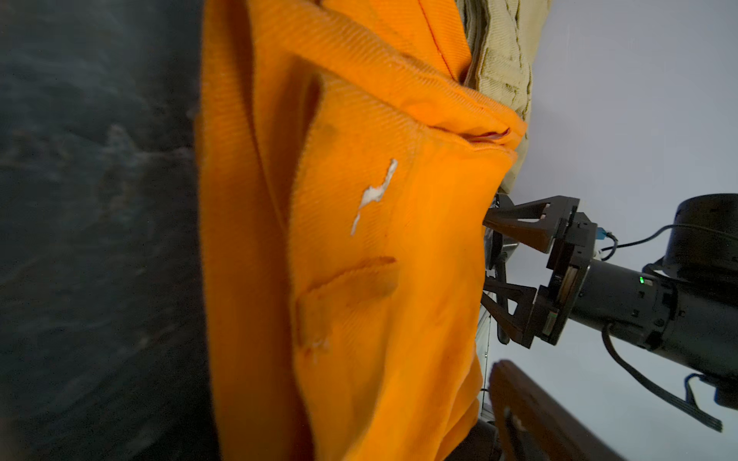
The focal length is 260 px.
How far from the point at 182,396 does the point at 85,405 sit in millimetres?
22

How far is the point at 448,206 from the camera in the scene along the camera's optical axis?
0.493ft

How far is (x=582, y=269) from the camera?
0.207 m

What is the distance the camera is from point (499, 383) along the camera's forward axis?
3.31 inches

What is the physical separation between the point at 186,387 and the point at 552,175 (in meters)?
0.529

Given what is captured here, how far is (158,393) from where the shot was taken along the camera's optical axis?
72mm

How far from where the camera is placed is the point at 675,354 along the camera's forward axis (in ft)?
0.664

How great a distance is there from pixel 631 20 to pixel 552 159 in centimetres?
18.9

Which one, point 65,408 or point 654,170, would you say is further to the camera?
point 654,170

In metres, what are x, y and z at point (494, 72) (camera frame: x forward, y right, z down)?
(0.190, 0.092, -0.107)

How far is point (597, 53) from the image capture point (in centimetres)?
38.3

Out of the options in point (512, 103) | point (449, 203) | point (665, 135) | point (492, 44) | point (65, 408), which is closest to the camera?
point (65, 408)

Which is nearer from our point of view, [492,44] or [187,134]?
[187,134]

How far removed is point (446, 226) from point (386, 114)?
0.091 meters

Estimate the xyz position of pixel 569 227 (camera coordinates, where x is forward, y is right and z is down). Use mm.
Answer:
(216, 168, 0)

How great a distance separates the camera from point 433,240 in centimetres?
14.2

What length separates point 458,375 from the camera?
0.174 metres

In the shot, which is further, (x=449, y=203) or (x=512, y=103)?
(x=512, y=103)

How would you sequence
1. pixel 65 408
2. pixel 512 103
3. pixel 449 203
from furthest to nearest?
pixel 512 103
pixel 449 203
pixel 65 408

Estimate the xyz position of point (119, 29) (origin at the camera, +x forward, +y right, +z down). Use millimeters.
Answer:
(57, -55, -41)

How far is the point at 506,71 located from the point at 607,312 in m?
0.204

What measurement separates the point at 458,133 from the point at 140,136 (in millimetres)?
140

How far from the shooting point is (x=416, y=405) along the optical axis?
0.487 feet
